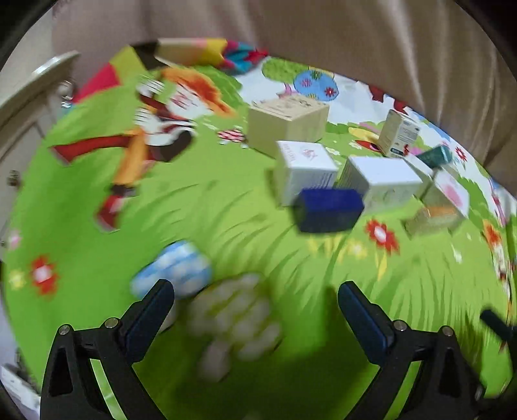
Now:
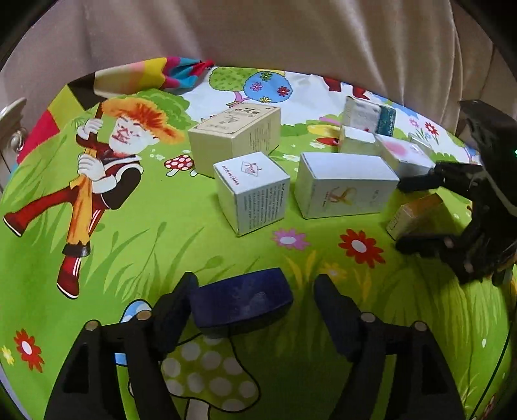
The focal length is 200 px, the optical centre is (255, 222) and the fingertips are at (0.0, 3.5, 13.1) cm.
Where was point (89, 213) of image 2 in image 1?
[139, 160]
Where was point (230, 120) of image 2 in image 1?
[285, 106]
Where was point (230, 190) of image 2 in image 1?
[286, 165]
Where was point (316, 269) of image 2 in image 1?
[343, 244]
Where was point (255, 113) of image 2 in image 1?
[307, 105]
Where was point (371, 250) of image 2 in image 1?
[389, 239]
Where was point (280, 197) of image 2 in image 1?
[326, 183]
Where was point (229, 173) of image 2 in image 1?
[289, 151]
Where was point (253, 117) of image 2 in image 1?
[306, 108]
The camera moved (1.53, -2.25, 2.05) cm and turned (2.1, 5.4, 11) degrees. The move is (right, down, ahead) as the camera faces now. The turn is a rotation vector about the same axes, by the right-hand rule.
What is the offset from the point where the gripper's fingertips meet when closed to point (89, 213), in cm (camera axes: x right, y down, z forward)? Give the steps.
Match in image 1: (139, 160)
Lens distortion: too large to triangulate
Estimated depth ≈ 13.9 cm
Right of the camera ≈ -15.6 cm
Down from the camera ≈ -0.9 cm
From the fingertips = (right, down, depth) - fingertips = (-15.6, -0.9, 13.9) - (0.0, 3.5, 13.1) = (-15.6, -4.4, 0.8) cm
Between the fingers? no
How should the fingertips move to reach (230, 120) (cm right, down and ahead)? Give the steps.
Match in image 1: (285, 106)
Lens distortion: too large to triangulate
Estimated depth ≈ 16.7 cm
Right of the camera ≈ -2.3 cm
Down from the camera ≈ -9.4 cm
From the fingertips = (right, down, depth) - fingertips = (-2.3, -9.4, 16.7) - (0.0, 3.5, 13.1) = (-2.3, -12.9, 3.6) cm
Between the fingers? no
